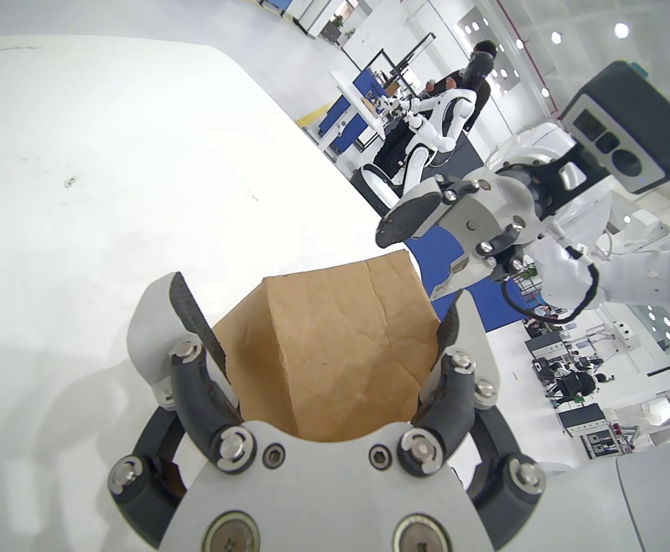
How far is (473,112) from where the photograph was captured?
1947 mm

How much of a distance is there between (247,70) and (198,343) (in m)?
3.067

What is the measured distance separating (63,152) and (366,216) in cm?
44.6

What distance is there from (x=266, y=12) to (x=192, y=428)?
6114 millimetres

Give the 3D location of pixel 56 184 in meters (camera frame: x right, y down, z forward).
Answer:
(-0.170, -0.062, 0.145)

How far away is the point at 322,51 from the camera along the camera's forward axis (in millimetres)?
4776

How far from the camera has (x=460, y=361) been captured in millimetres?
80

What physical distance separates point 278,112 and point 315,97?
3717 millimetres

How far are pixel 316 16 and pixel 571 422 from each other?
29.506ft

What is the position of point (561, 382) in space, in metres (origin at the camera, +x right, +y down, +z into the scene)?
(4.275, 1.829, 4.270)

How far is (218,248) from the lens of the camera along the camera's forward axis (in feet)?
0.697

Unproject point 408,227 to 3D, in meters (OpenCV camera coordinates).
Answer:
(0.061, -0.040, 0.185)

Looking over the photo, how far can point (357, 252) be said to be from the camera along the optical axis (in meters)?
0.399

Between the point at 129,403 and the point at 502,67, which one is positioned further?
the point at 502,67

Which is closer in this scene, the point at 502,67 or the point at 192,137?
the point at 192,137

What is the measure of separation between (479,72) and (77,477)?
8.704 feet

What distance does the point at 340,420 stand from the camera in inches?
3.88

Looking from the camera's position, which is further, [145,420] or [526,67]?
[526,67]

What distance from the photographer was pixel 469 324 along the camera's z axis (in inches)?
3.81

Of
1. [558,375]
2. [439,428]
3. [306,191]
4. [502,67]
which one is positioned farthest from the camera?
[502,67]

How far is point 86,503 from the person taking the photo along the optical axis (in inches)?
3.64

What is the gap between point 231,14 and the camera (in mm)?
2793

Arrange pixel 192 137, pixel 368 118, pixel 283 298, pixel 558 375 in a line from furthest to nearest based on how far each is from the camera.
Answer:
pixel 558 375 > pixel 368 118 > pixel 192 137 > pixel 283 298
